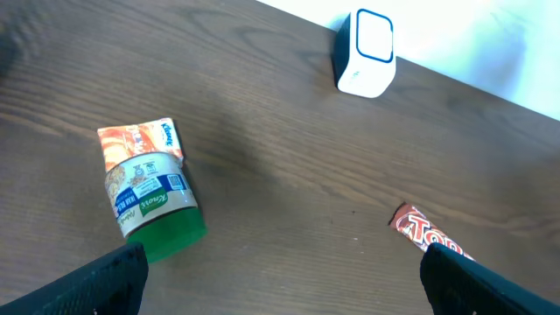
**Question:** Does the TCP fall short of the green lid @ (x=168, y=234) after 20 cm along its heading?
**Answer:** No.

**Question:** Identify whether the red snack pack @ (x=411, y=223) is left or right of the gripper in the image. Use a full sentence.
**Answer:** The red snack pack @ (x=411, y=223) is positioned to the gripper's right.

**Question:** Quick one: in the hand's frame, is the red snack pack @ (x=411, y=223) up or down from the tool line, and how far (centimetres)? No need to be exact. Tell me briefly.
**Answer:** Go 18 cm down.

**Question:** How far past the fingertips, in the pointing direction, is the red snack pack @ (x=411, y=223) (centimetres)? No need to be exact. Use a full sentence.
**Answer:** Measured along the approach axis, the fingertips are short of the red snack pack @ (x=411, y=223) by 24 cm.

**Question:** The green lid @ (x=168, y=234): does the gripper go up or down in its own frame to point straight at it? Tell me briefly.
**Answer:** You'd move down.

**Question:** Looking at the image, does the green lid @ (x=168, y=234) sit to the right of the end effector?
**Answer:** No.

